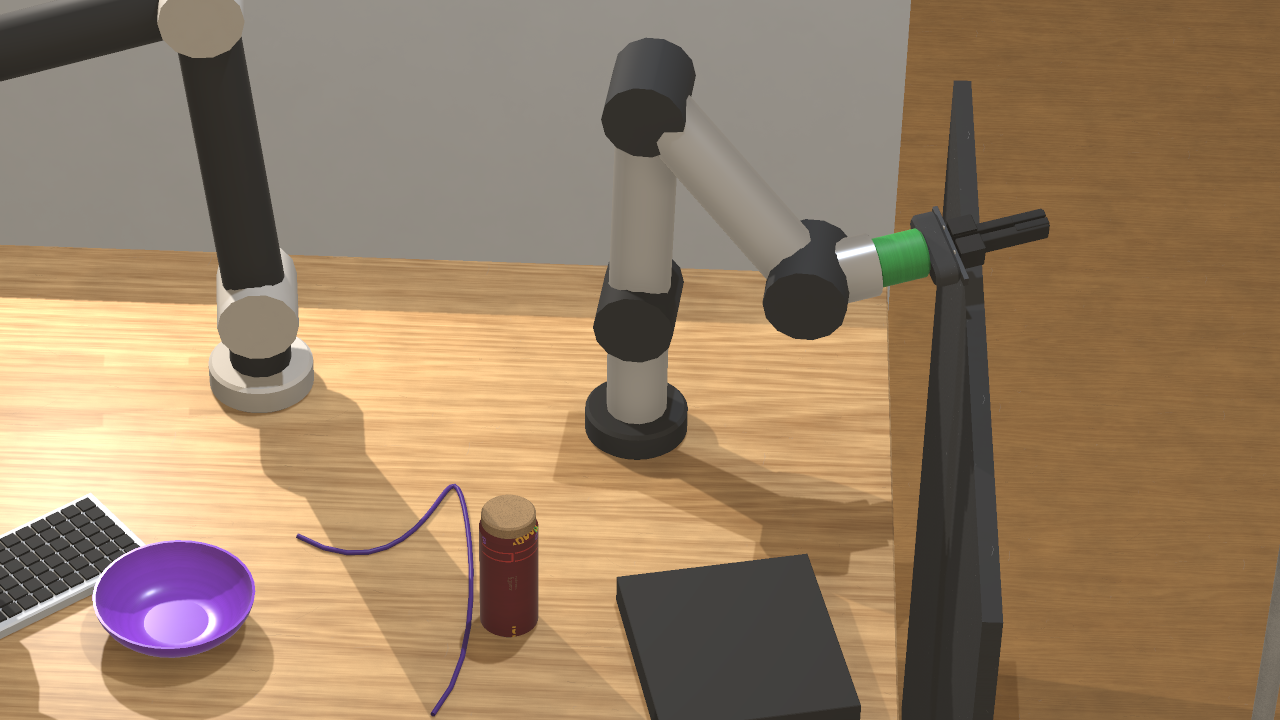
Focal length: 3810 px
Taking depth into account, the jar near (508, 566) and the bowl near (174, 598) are 0.4 metres apart.
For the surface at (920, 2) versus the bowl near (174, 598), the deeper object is the surface at (920, 2).
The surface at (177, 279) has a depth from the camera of 4.5 metres.
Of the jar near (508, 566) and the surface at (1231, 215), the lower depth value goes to the jar near (508, 566).
